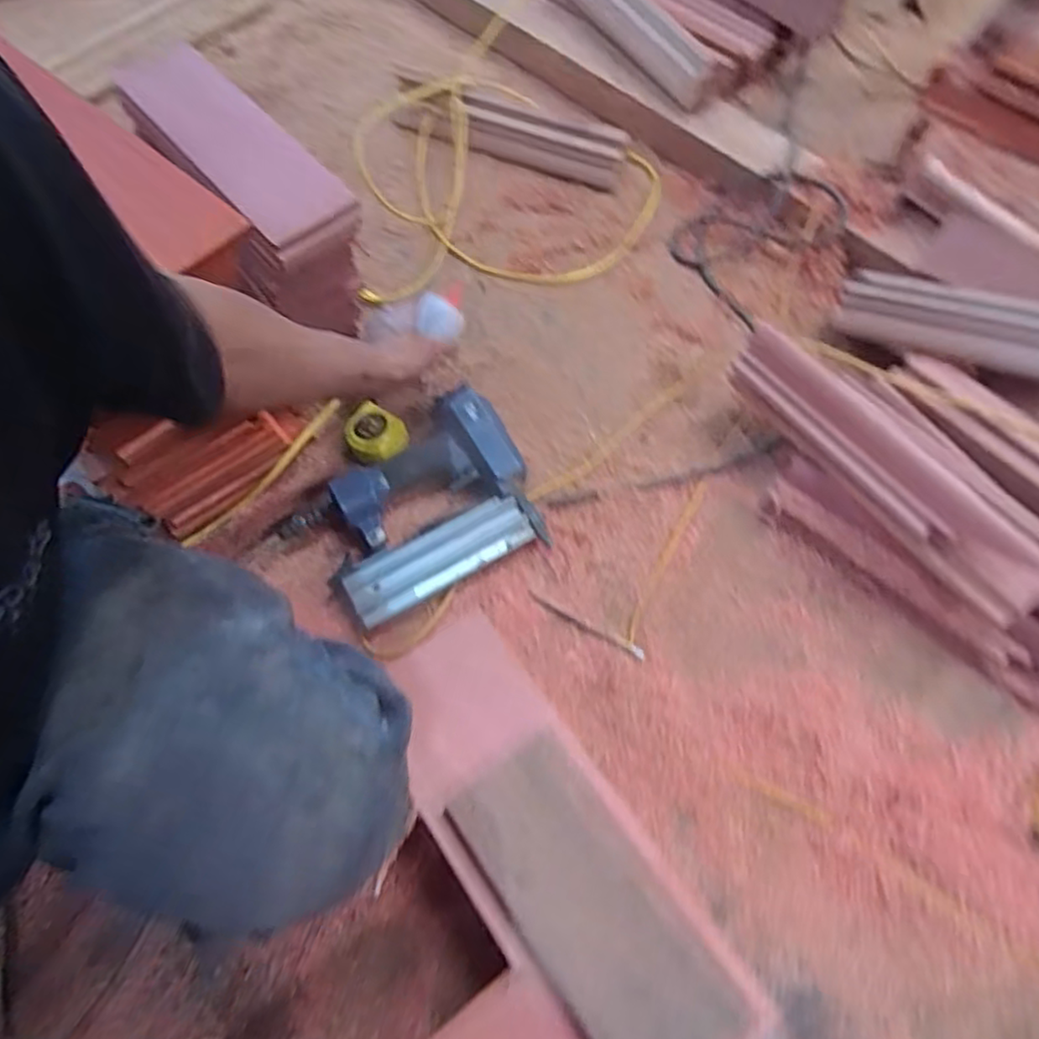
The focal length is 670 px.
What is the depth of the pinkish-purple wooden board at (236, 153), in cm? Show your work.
Edges: (134, 64), (331, 239)
Real size ~ 27.3 cm
Apparent size = sqrt((331 - 134)**2 + (239 - 64)**2) = 264 px
Depth = focal length * real size / apparent size = 670 * 27.3 / 264 = 69.3 cm
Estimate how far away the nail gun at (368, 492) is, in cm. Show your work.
Edges: (334, 590), (518, 450)
Real size ~ 25.2 cm
Apparent size = sqrt((518 - 334)**2 + (590 - 450)**2) = 231 px
Depth = focal length * real size / apparent size = 670 * 25.2 / 231 = 73.1 cm
